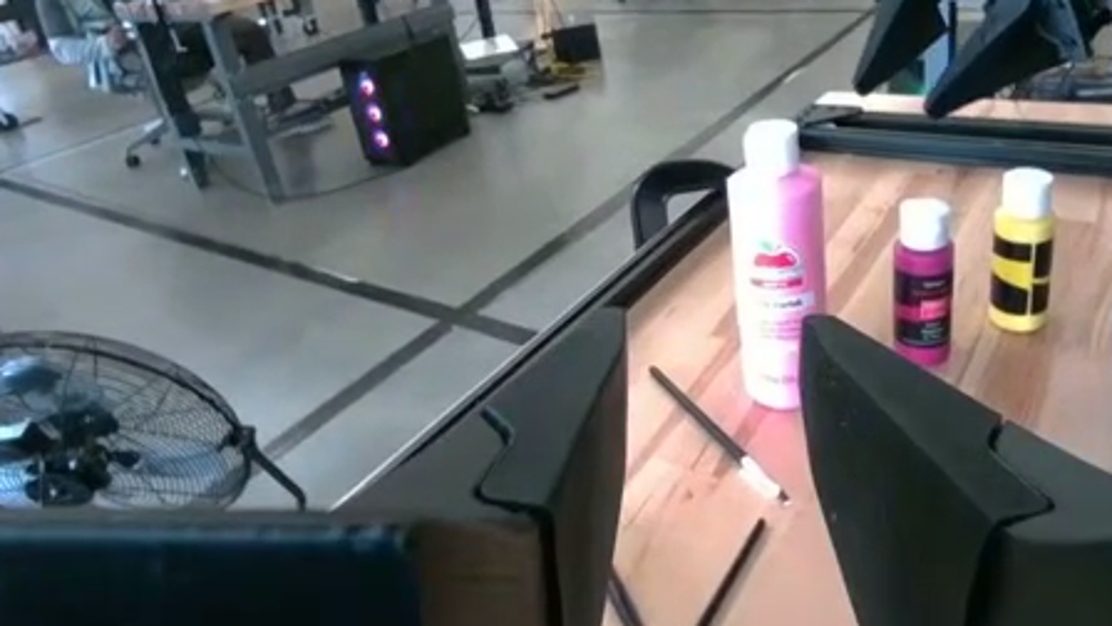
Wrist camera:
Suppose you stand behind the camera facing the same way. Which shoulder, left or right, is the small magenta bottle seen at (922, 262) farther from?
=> Left.
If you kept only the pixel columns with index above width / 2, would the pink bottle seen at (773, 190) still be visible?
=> Yes.
